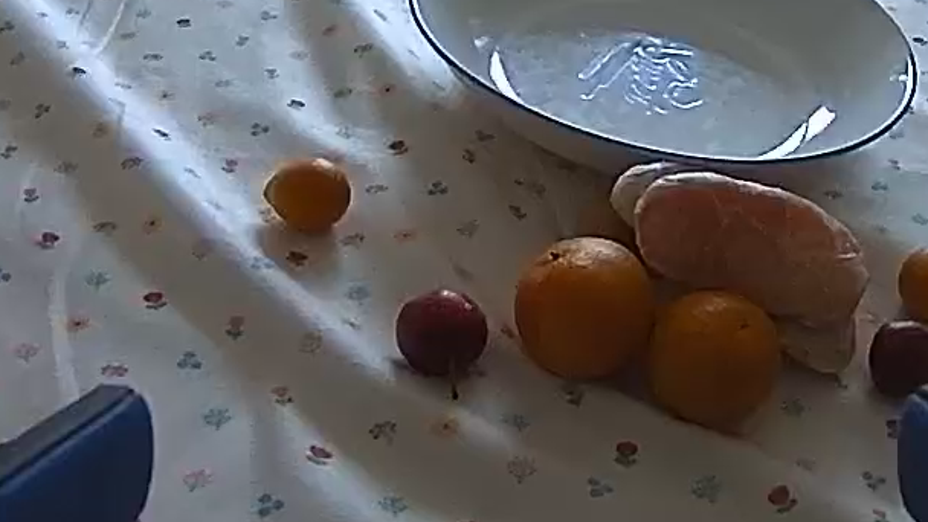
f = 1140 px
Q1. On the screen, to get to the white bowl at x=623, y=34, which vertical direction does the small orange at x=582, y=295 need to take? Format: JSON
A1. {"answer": "up"}

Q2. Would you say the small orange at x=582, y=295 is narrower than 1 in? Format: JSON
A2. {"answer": false}

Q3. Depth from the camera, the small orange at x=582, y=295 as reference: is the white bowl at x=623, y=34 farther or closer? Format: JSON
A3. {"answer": "farther"}

